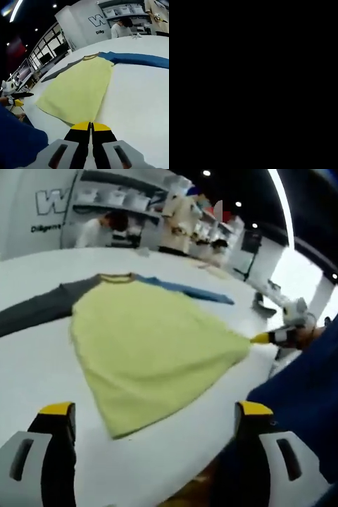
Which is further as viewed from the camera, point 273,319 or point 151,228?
point 151,228

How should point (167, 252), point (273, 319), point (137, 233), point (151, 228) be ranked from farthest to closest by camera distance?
1. point (151, 228)
2. point (137, 233)
3. point (167, 252)
4. point (273, 319)

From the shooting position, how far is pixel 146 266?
68.3cm

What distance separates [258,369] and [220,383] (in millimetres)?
148

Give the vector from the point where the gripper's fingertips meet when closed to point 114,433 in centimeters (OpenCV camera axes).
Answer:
(-4.3, 5.6, 0.9)

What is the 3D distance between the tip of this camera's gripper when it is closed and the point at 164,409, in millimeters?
68

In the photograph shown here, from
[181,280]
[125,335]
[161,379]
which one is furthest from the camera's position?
[181,280]

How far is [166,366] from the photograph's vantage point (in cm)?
22.8

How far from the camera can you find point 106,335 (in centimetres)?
23.8

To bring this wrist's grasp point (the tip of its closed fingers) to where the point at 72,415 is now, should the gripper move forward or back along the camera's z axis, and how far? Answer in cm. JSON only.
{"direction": "back", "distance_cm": 4.6}

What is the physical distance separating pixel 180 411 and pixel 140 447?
0.235 ft

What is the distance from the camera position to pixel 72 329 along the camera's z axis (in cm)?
22.3

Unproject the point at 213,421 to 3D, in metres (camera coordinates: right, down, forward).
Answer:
(0.065, 0.117, 0.182)

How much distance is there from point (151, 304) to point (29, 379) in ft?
1.032

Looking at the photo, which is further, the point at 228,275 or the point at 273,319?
the point at 228,275

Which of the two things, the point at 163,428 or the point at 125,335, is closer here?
the point at 163,428

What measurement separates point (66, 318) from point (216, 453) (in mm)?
338

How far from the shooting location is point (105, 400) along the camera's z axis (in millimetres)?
158

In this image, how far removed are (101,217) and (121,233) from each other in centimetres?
111.6

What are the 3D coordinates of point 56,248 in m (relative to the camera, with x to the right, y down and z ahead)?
(-1.820, -1.506, 1.617)

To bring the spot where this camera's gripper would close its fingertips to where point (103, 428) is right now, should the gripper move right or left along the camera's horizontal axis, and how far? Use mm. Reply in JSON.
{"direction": "left", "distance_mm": 56}

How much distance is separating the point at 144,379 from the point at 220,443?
5.60 inches

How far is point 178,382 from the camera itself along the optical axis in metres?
0.217

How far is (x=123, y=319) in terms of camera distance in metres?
0.288

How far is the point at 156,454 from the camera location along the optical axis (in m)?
0.128

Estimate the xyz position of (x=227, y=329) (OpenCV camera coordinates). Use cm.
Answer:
(16.7, -2.3, 39.9)

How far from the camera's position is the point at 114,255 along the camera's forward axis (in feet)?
2.375
